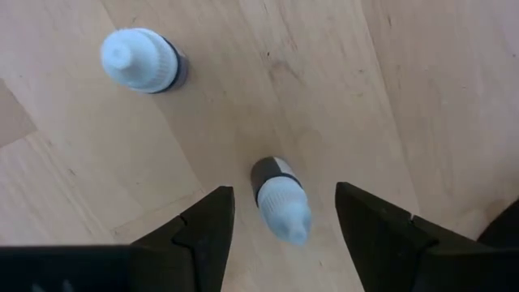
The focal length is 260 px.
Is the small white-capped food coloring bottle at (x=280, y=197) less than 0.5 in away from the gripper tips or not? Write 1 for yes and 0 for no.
0
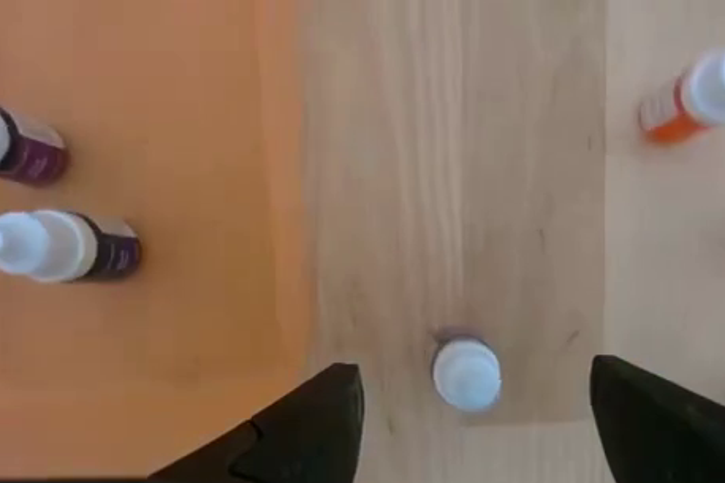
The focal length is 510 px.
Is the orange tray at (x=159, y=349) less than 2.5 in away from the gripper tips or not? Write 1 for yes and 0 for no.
0
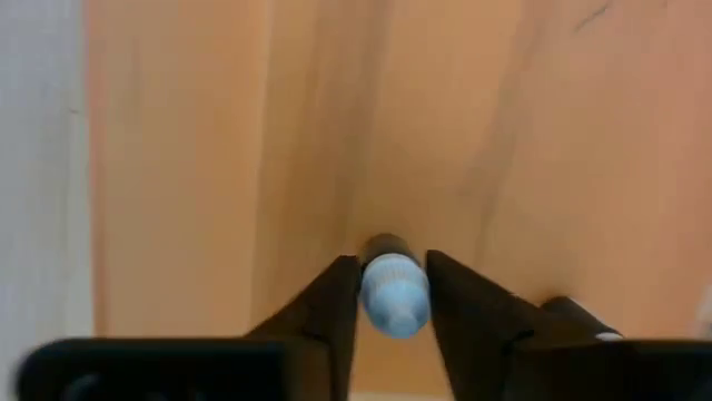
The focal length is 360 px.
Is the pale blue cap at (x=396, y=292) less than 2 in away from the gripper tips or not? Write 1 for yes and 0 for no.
1
